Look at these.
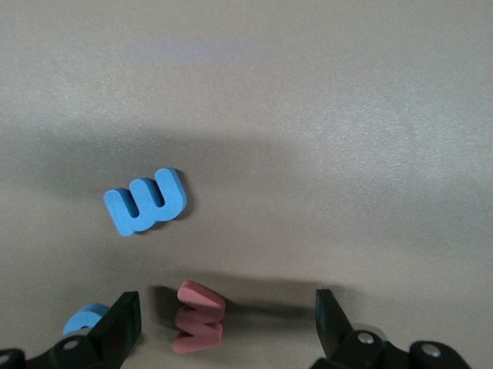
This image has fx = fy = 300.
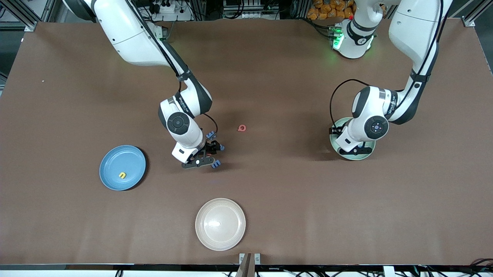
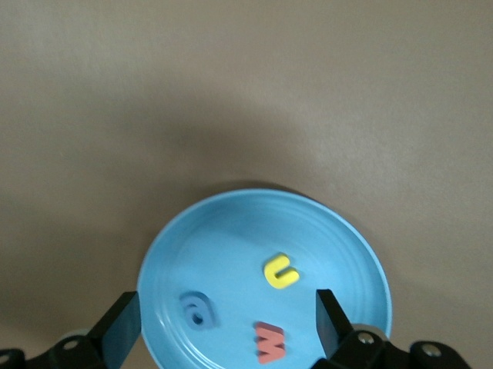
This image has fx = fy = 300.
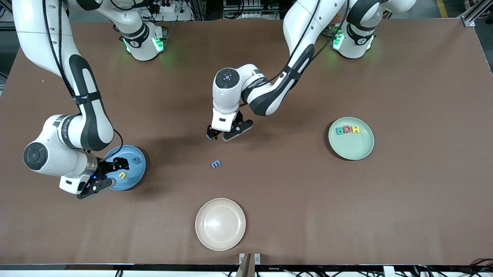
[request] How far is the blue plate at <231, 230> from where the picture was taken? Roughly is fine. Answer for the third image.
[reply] It's about 24 cm away.
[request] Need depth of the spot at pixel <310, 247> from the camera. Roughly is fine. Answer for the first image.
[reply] Around 15 cm.
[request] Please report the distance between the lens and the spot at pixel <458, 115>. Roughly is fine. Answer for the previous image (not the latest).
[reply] It's 22 cm away.
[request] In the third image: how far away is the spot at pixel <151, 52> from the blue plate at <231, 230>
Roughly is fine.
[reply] About 15 cm, straight-line.
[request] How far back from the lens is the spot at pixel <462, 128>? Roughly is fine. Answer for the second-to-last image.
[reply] Roughly 22 cm from the viewpoint.
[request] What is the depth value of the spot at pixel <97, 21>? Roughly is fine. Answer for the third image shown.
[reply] Approximately 23 cm.
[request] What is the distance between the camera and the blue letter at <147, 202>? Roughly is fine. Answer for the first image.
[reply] It's roughly 14 cm from the lens.
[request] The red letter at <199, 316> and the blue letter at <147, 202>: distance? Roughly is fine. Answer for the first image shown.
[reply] Roughly 6 cm.
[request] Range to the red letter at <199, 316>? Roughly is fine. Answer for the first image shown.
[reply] Roughly 15 cm.
